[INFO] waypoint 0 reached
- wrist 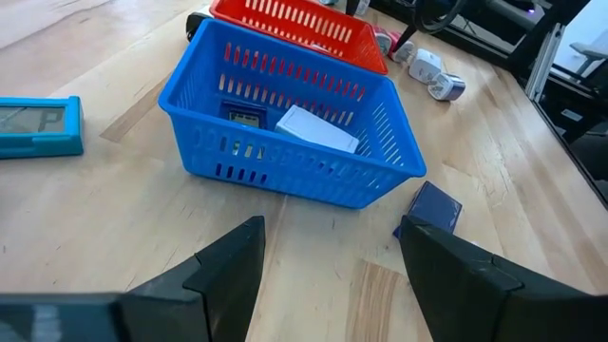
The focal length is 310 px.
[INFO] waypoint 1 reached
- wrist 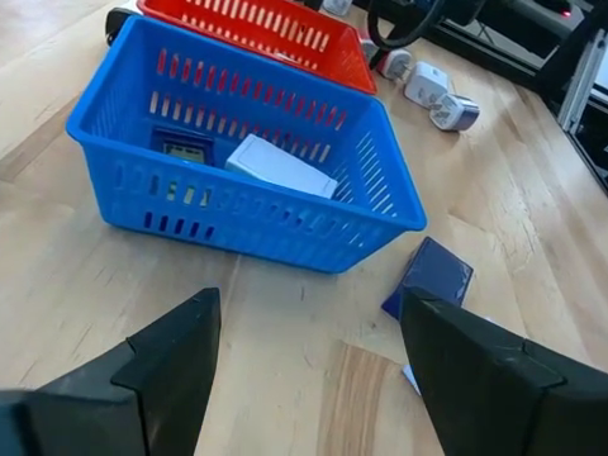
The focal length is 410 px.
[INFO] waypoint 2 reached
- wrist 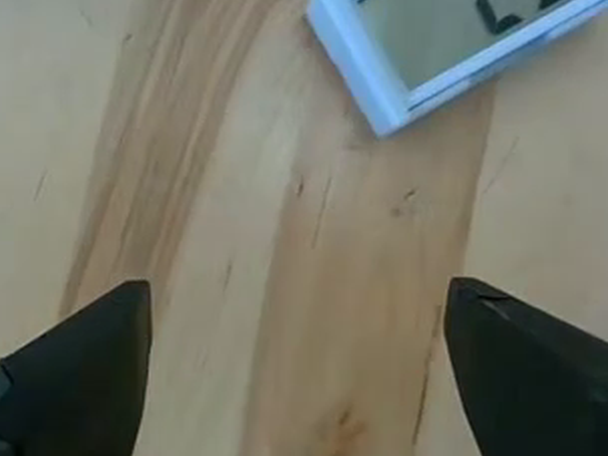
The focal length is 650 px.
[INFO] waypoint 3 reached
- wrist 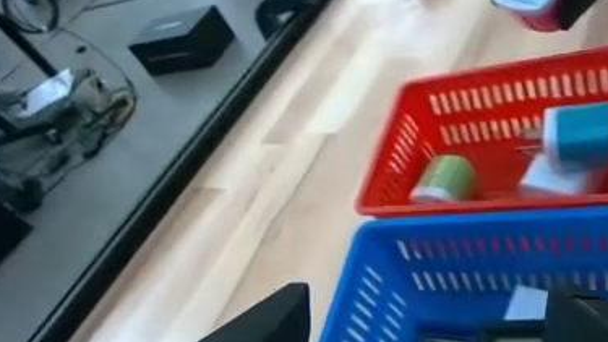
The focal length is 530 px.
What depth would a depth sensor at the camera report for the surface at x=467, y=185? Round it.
30 cm.
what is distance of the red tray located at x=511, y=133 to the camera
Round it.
33 cm.
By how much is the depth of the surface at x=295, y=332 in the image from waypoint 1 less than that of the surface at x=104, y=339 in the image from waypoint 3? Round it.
22 cm.
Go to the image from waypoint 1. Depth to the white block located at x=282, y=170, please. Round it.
24 cm.
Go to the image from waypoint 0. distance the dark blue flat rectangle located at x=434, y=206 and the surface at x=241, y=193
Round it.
14 cm.
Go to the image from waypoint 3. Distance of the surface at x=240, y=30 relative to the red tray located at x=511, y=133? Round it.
315 cm.
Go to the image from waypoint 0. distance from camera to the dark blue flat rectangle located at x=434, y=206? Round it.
23 cm.
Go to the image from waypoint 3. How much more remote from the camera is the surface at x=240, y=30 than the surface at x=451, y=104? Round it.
299 cm.
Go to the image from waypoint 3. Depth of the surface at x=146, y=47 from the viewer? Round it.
338 cm.
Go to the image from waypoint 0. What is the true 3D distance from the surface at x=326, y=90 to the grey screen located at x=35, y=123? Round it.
19 cm.
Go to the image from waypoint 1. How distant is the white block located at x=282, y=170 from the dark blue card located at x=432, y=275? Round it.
10 cm.
